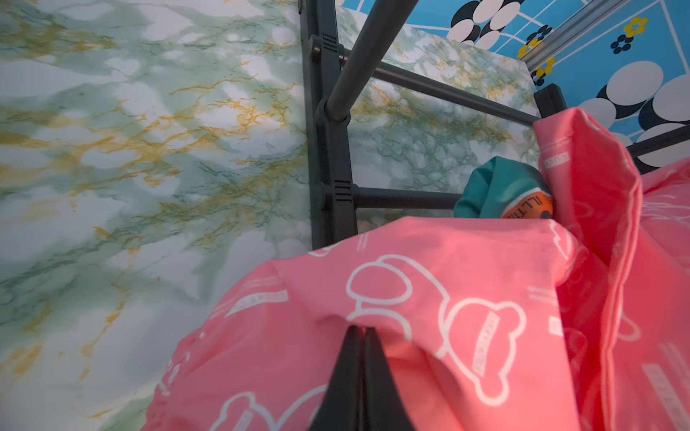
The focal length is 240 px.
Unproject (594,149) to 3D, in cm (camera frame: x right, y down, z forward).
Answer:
(13.5, -2.8, 13.7)

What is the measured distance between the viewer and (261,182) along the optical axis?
0.226 metres

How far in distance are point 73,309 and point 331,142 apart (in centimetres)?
20.9

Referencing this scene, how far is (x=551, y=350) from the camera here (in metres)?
0.094

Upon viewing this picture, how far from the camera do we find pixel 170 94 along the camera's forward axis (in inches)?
8.26

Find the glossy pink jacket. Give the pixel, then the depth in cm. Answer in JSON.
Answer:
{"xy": [467, 268], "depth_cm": 10.1}

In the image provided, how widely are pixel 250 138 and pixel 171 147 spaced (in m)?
0.063

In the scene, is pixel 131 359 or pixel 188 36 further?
pixel 188 36

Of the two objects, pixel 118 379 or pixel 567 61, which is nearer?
pixel 118 379

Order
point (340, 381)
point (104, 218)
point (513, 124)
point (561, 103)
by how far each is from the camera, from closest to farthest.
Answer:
point (340, 381) < point (104, 218) < point (513, 124) < point (561, 103)

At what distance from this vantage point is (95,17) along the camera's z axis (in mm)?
198

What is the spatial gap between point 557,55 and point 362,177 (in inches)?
26.12

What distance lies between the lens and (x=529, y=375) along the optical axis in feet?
0.291

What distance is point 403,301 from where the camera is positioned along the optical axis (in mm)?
88

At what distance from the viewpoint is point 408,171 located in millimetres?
317

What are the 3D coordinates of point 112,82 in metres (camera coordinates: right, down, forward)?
(-0.195, -0.090, 0.192)

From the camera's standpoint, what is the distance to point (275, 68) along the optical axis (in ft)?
0.877

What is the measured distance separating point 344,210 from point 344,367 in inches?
5.94

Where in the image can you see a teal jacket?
[496, 186]
